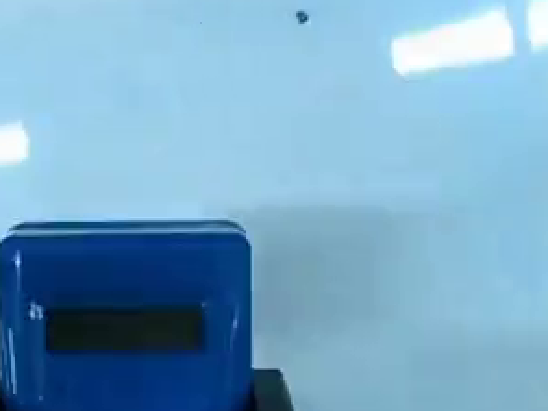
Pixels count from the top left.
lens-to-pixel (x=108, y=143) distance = 217 millimeters
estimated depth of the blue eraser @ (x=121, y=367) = 136 millimeters
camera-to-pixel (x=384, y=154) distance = 214 millimeters
